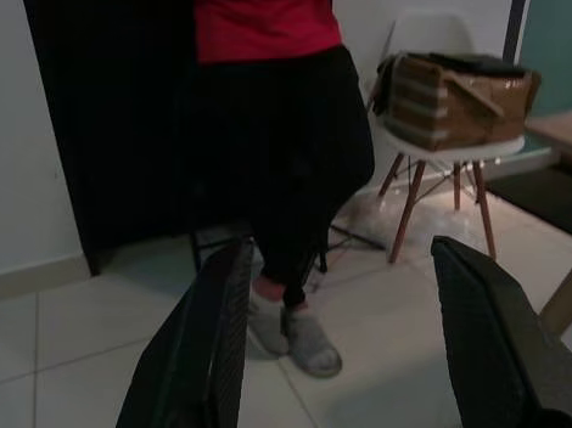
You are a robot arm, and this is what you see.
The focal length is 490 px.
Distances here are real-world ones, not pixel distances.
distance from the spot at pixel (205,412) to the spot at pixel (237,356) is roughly 2.4 centimetres
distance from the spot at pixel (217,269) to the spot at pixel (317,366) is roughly 111.3 centimetres
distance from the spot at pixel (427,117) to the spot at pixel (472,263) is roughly 128.2 centimetres
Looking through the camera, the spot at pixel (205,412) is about 6.7 centimetres away.
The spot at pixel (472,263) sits 9.1 centimetres from the camera.
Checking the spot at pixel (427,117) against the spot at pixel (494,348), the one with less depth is the spot at pixel (494,348).
